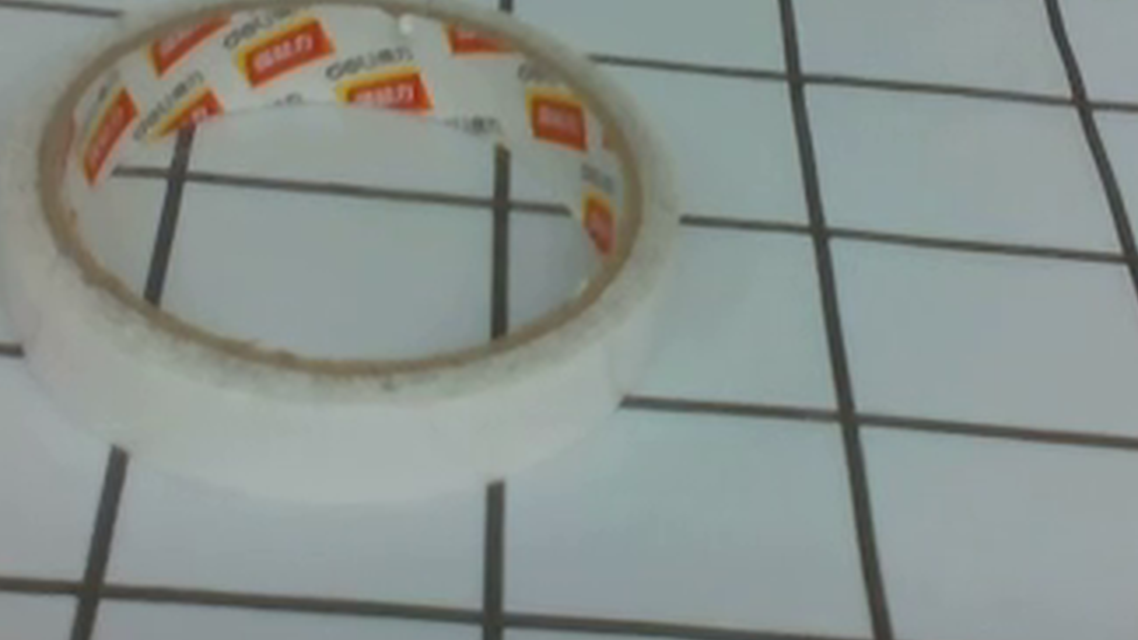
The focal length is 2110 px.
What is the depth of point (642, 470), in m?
0.285
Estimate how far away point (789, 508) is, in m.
0.283
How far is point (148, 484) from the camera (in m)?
0.272
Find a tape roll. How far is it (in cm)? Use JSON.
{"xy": [225, 414], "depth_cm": 26.5}
